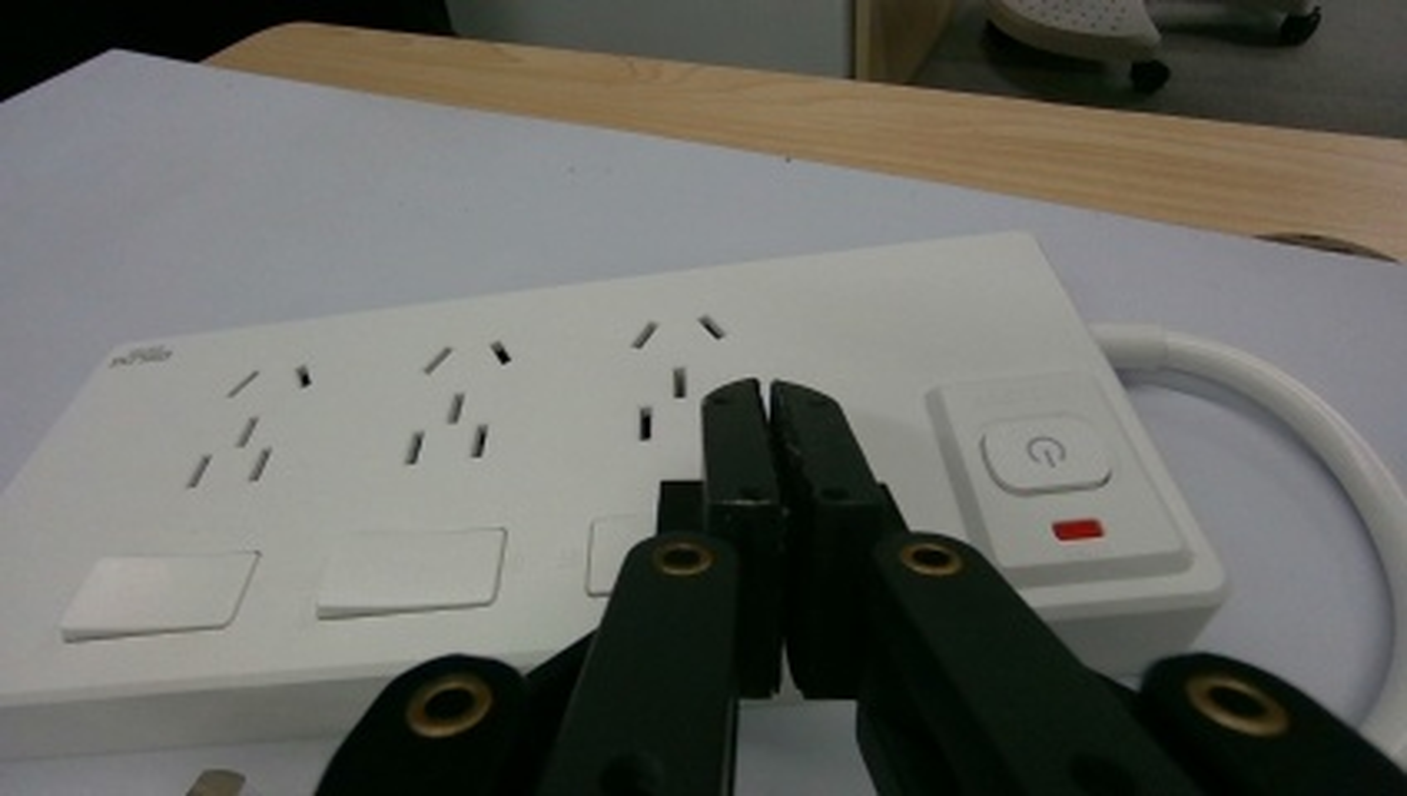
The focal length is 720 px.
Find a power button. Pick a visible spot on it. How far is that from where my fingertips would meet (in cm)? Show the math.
Where the fingertips would meet: at (759, 439), depth ≈ 11.2 cm
Power button: at (1043, 452), depth ≈ 11.2 cm
Forward = object depth - fingertip depth = 11.2 - 11.2 = 0.0 cm
Right of the fingertips ≈ 4.4 cm
Down from the fingertips ≈ 0.2 cm
Distance = √(forward² + right² + down²) = √(0.0² + 4.4² + 0.2²) = 4.4 cm
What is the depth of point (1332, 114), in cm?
126.3
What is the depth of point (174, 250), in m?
0.246
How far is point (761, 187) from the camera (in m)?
0.222
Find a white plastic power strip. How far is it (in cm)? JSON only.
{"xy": [330, 499], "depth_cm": 12.9}
